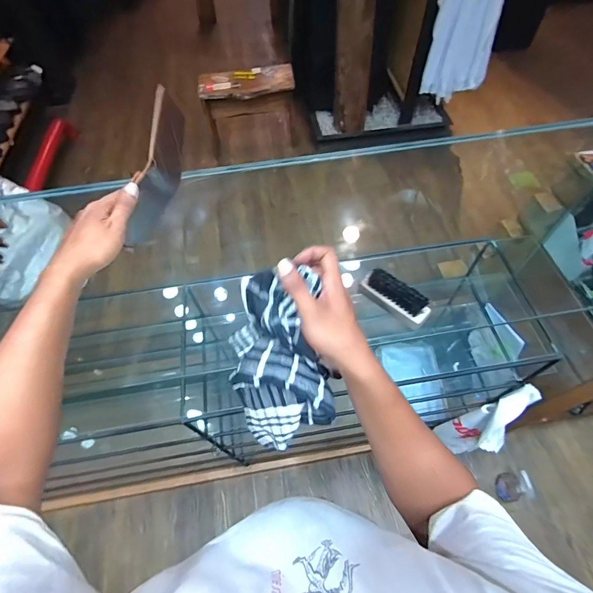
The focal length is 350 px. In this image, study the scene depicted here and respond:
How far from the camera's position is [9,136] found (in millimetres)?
2029

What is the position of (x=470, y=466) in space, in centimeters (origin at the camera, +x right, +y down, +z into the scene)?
(70.8, 69.0, 140.8)

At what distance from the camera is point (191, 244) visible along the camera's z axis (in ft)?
6.79

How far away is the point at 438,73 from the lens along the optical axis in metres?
2.05

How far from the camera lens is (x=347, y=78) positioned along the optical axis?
81.66 inches

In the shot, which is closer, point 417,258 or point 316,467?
point 316,467

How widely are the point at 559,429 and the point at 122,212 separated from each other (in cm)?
178.4

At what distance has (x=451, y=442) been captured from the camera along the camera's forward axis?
1228 millimetres

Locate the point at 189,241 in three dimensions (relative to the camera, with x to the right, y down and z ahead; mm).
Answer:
(-638, -327, 2070)

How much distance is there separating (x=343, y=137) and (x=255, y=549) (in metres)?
2.48

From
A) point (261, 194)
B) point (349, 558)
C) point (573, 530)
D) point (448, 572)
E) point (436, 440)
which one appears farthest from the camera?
point (261, 194)

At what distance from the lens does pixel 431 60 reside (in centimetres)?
201.1

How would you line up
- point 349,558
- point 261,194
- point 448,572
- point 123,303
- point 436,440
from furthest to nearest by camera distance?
1. point 261,194
2. point 123,303
3. point 436,440
4. point 349,558
5. point 448,572

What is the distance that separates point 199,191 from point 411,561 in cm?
214.4

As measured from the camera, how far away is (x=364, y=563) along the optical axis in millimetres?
309

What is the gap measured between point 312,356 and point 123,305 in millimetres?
1566

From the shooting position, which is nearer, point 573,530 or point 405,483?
point 405,483

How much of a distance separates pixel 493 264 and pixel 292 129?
194.9 cm

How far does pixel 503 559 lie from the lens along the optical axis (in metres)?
0.30

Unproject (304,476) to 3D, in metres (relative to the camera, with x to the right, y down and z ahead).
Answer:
(0.034, 0.722, 1.394)

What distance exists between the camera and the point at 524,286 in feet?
3.43

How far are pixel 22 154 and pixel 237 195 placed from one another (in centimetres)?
130.3
